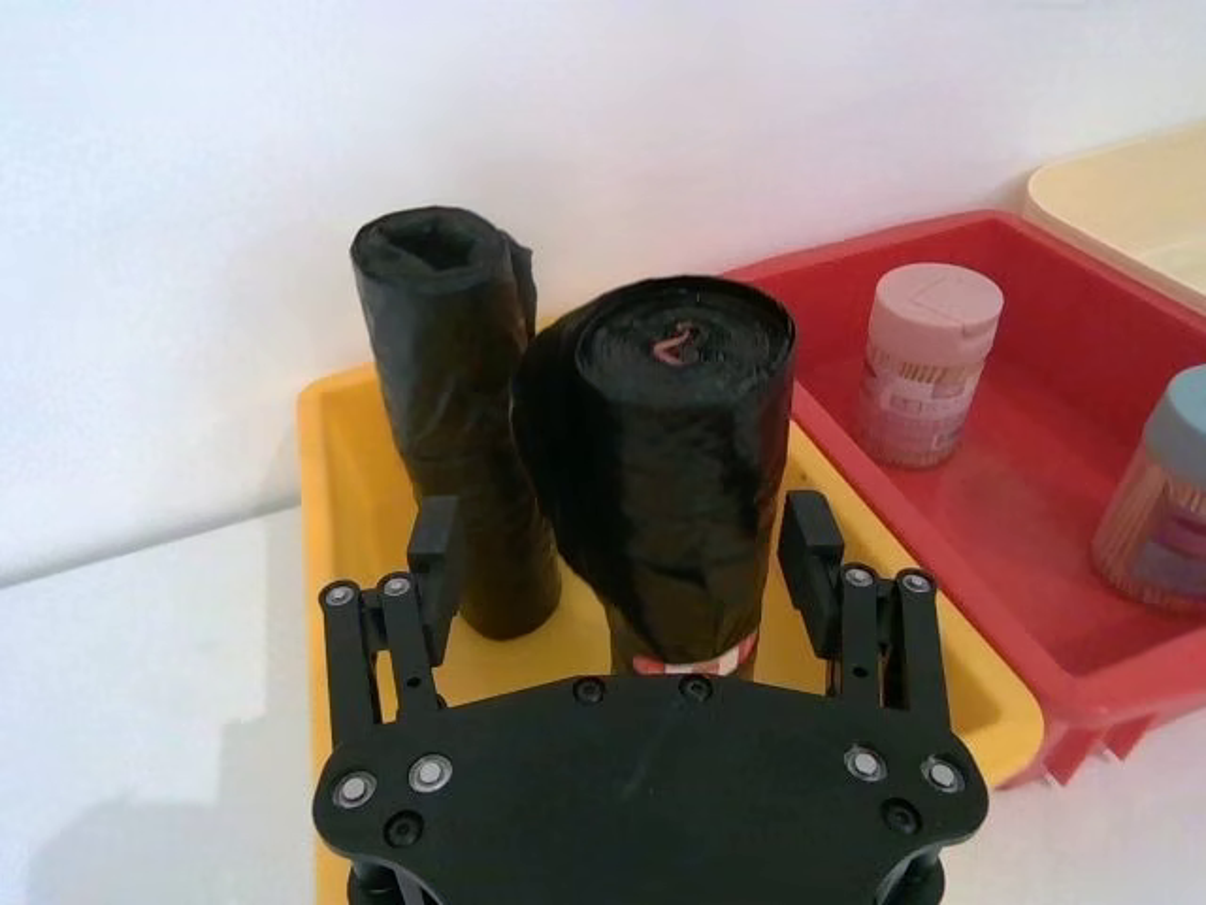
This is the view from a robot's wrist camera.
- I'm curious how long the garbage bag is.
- 8.6 cm
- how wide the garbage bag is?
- 5.7 cm
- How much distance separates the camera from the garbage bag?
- 14.5 cm
